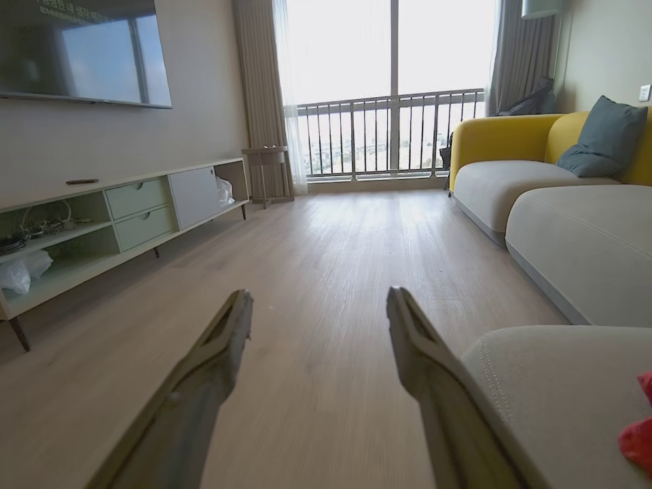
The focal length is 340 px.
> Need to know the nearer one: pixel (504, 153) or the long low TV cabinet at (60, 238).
The long low TV cabinet at (60, 238).
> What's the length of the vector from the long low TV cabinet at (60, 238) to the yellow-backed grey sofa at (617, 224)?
1.78 meters.
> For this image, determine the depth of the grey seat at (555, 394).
0.35 meters.
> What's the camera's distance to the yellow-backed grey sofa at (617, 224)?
0.88 meters.
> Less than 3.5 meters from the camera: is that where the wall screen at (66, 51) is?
Yes.
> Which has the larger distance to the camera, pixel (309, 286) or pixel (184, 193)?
Pixel (184, 193).
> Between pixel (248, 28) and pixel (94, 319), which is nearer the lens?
Pixel (94, 319).
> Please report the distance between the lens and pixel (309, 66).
3.46 meters.
